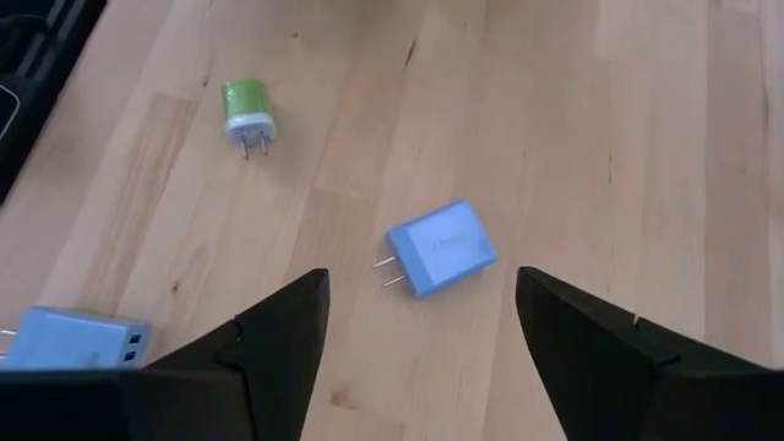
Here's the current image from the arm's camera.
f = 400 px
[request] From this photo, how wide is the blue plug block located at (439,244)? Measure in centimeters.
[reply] 5.5cm
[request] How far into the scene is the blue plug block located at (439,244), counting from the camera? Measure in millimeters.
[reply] 237mm
